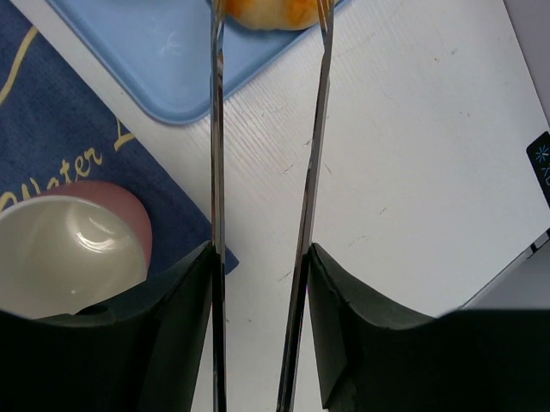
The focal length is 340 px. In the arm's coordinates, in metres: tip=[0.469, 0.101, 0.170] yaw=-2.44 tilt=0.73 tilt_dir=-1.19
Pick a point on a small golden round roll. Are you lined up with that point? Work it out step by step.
Small golden round roll: at (256, 15)
Where the gripper would land if lowered vertically: (220, 195)
Gap right in the image ≈ 0.024 m
Gap up in the image ≈ 0.134 m
Image right, in the arm's axes = (cos(yaw), sin(yaw)) = (cos(-2.44), sin(-2.44)) = (-0.764, -0.645)
Image up, in the arm's axes = (-sin(yaw), cos(yaw)) = (0.645, -0.764)
Move = gap right × image right + gap up × image up = 0.024 × (-0.764, -0.645) + 0.134 × (0.645, -0.764) = (0.068, -0.118) m
New position = tip + move = (0.469, 0.101) + (0.068, -0.118) = (0.537, -0.017) m
Distance to move = √(0.068² + (-0.118)²) = 0.136 m
Lined up (within 0.02 m)? 0.136 ≥ 0.02, so no
